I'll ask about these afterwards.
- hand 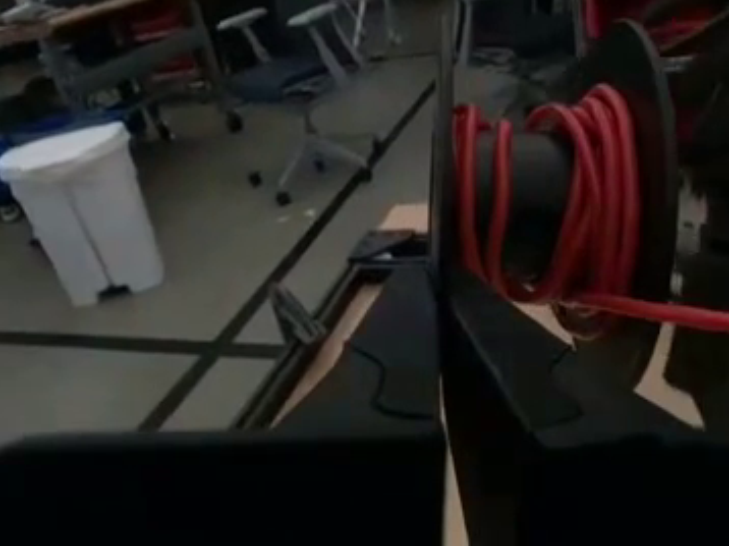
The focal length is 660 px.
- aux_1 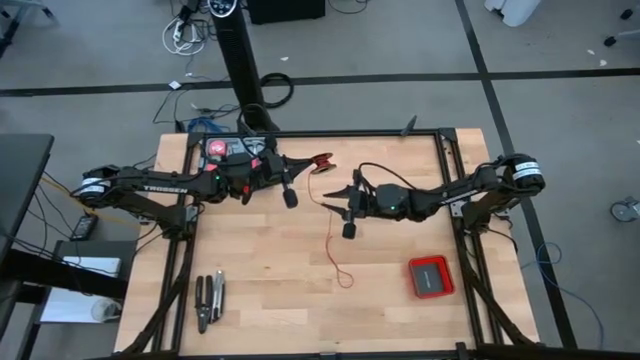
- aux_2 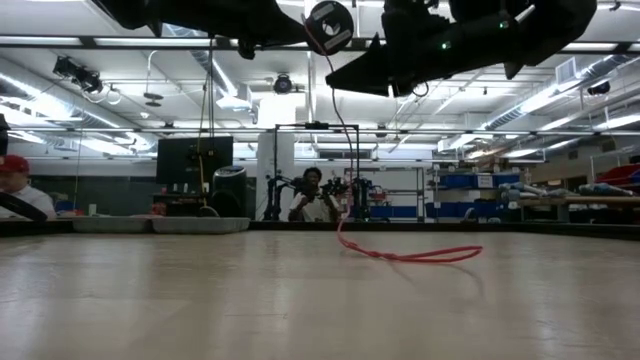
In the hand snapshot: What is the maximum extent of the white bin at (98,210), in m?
About 0.6 m, I think.
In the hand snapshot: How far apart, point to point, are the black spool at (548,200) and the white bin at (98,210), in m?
Close to 2.5 m.
